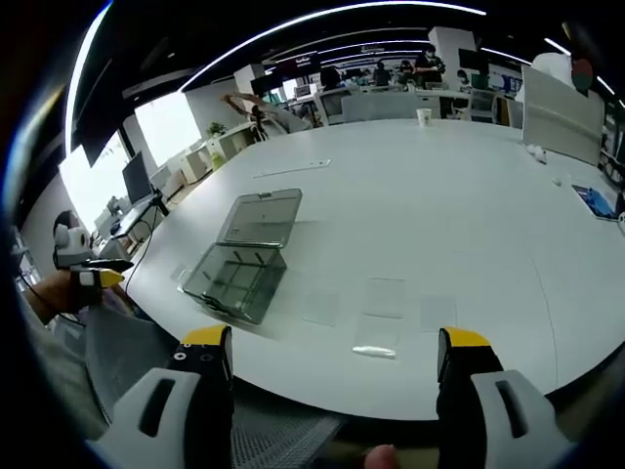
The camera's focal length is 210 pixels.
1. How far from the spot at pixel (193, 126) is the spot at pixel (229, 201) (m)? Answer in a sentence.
I'd say 5.410m.
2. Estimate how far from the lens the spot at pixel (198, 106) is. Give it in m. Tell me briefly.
Estimated at 3.924m.
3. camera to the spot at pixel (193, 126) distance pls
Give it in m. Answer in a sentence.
It's about 3.936m away.
